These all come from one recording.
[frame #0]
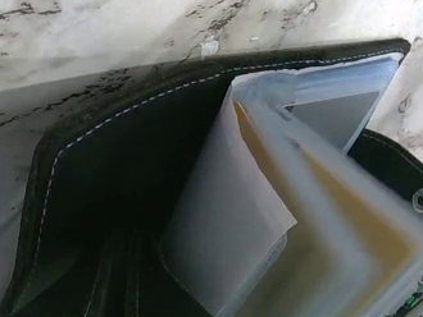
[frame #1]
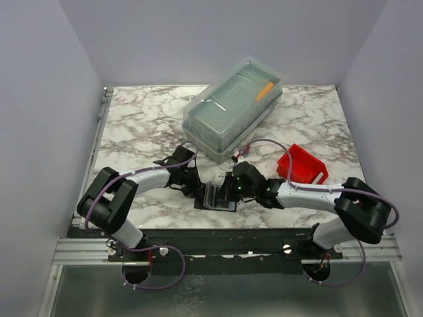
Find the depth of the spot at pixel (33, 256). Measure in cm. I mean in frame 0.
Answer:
11.7
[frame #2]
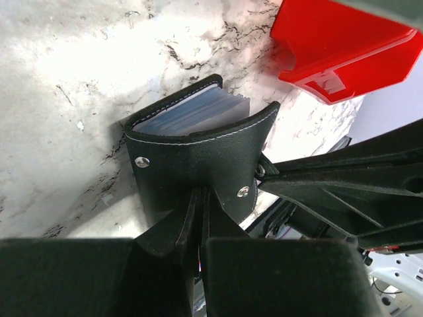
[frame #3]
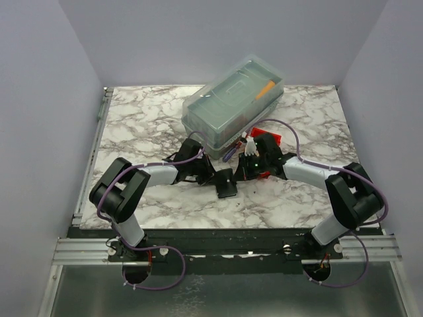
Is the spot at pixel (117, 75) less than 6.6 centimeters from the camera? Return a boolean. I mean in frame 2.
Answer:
false
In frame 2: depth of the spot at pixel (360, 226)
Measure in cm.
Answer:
17.2
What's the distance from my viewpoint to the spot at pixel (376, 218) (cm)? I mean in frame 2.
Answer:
15.9
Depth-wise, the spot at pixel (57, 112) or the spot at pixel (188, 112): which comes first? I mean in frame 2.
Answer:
spot at pixel (57, 112)
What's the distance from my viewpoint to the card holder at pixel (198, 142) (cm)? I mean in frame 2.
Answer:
11.5
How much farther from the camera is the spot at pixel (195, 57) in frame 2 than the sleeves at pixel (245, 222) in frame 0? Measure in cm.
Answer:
2.2
